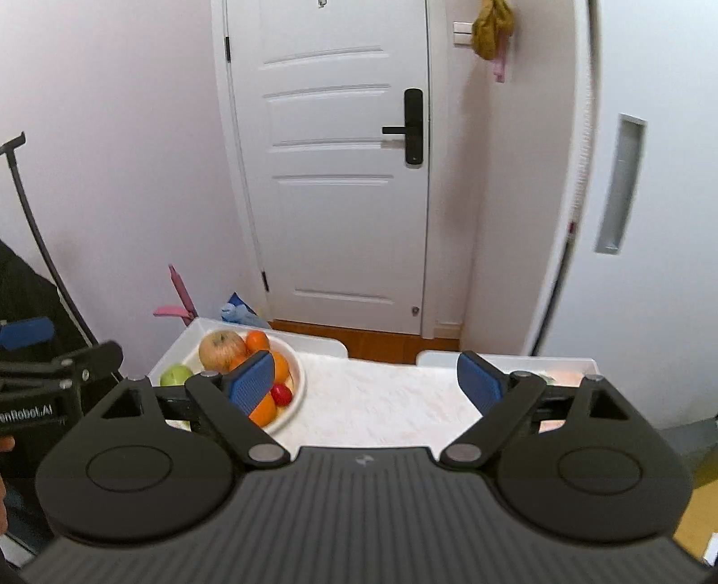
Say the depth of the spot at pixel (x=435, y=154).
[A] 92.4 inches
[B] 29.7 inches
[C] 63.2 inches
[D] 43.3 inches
D
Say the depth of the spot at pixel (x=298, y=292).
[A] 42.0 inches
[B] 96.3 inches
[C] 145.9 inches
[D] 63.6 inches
D
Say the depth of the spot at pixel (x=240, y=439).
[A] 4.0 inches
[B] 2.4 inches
B
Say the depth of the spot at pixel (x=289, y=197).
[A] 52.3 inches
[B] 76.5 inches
A
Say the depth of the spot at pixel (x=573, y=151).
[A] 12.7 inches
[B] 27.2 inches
A
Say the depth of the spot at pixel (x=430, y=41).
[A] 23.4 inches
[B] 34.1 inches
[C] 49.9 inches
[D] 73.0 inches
B
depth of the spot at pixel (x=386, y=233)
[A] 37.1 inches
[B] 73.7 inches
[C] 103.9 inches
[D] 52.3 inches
D
